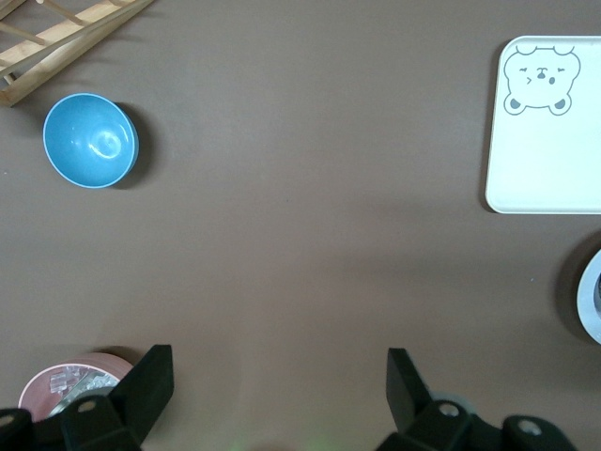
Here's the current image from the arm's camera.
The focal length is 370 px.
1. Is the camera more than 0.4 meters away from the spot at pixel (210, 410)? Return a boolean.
true
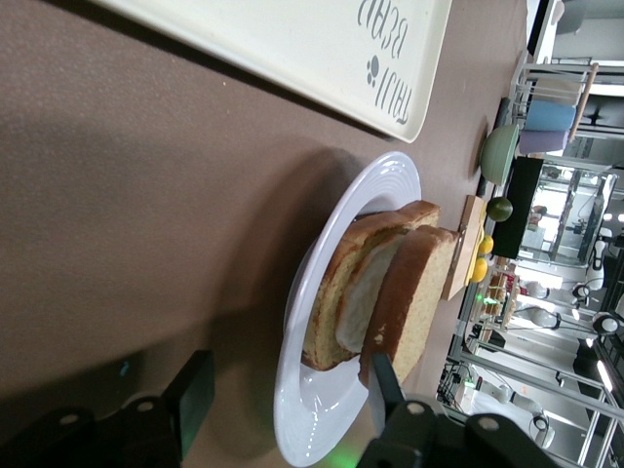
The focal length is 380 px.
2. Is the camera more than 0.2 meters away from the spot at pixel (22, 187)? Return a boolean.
false
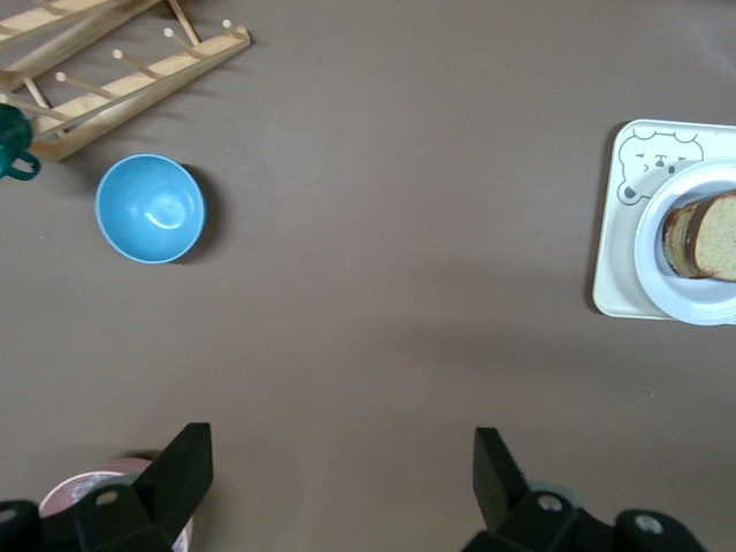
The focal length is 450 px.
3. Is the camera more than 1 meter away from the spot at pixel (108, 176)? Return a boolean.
false
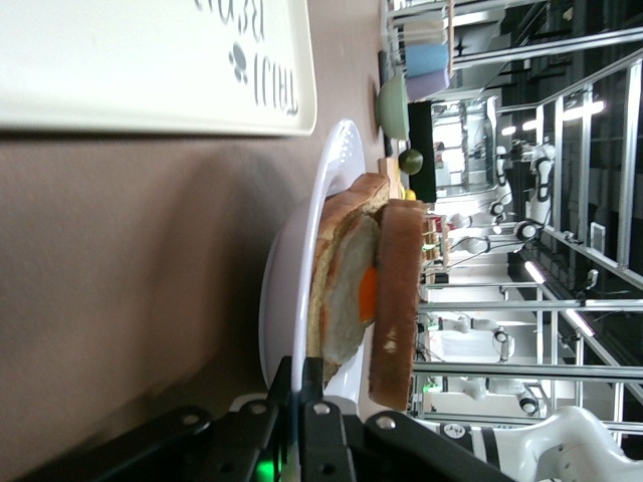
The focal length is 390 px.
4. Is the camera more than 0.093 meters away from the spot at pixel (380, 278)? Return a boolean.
true
